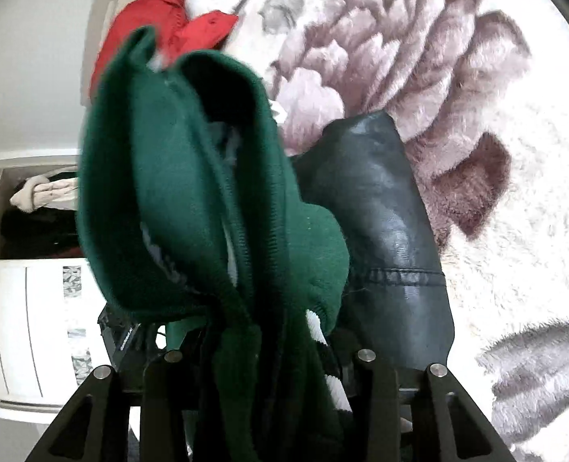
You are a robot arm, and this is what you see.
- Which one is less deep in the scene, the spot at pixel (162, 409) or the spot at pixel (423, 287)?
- the spot at pixel (162, 409)
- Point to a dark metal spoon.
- I can't tell, because I don't see any dark metal spoon.
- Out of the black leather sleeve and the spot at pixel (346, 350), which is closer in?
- the spot at pixel (346, 350)
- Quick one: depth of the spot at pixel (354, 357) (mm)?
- approximately 73 mm
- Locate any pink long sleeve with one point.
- I don't see the pink long sleeve anywhere in the frame.
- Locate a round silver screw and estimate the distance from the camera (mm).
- (367, 354), 73 mm
